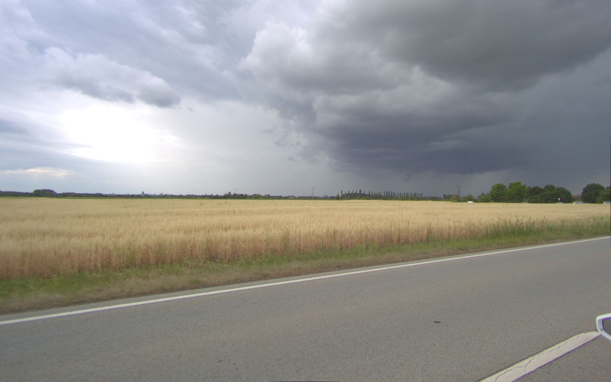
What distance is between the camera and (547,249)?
31.4 ft

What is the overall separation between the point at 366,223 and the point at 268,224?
3235 millimetres

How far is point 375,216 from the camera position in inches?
472

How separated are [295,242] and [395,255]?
104 inches

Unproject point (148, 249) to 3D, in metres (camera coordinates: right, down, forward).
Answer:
(-3.35, 1.13, 6.60)

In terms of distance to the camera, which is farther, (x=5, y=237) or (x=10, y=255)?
(x=5, y=237)

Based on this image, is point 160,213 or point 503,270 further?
point 160,213

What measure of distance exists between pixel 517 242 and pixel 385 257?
617 cm

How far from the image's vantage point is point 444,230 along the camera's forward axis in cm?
1158

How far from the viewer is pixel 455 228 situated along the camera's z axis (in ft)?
39.6

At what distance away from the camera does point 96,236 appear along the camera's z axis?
23.4ft

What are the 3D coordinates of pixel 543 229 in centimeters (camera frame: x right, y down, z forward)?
(1057, 155, 1404)

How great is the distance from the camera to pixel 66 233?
23.6 feet

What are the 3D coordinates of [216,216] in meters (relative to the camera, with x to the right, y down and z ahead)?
(-3.06, 0.73, 10.44)

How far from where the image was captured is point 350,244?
911 cm

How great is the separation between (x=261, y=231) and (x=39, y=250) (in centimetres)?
443

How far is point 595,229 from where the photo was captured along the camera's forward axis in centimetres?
1509

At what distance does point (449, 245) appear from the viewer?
9.48 m

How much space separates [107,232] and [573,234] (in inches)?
682

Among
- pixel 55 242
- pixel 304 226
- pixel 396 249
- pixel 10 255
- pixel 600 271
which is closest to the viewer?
pixel 10 255

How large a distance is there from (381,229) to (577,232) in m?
10.7

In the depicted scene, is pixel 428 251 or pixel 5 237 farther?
pixel 428 251

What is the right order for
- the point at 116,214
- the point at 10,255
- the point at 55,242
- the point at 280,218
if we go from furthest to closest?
the point at 116,214, the point at 280,218, the point at 55,242, the point at 10,255
